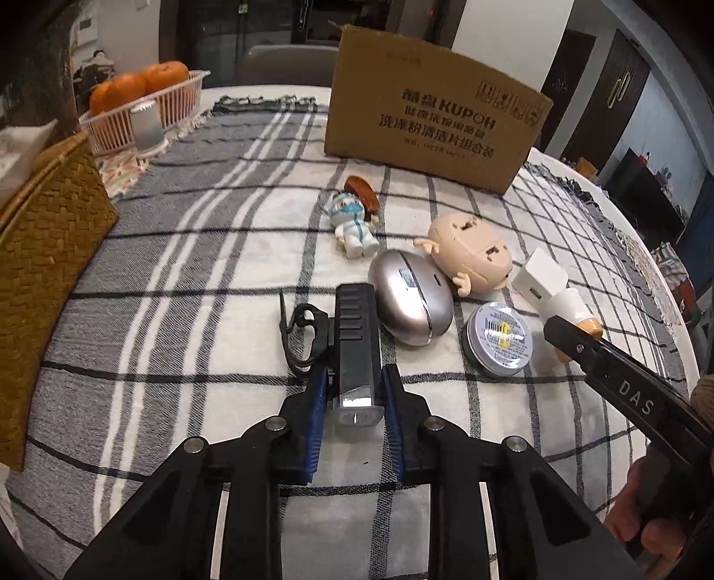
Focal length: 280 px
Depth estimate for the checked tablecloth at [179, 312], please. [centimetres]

Approx. 14.3 cm.

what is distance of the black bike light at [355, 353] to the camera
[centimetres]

Approx. 11.1 cm.

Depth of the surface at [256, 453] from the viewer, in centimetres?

Approx. 6.2 cm.

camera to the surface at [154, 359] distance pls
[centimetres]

Approx. 12.4 cm.

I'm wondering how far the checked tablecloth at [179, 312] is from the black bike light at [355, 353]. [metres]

Approx. 0.113 m.

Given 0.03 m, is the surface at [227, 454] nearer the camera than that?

No.

